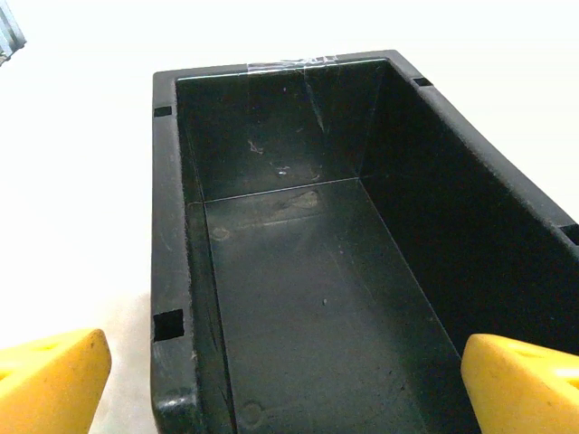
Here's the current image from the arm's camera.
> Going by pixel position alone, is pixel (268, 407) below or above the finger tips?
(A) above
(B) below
B
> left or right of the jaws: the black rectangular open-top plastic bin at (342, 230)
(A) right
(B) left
A
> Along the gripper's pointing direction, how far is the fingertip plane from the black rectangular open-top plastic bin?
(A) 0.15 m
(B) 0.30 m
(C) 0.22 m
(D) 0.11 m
D
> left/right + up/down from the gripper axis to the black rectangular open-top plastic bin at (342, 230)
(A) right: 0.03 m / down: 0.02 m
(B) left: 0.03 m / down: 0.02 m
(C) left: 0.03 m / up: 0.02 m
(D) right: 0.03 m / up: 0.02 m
A
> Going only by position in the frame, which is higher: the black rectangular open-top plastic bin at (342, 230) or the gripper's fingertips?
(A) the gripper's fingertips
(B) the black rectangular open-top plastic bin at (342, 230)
B
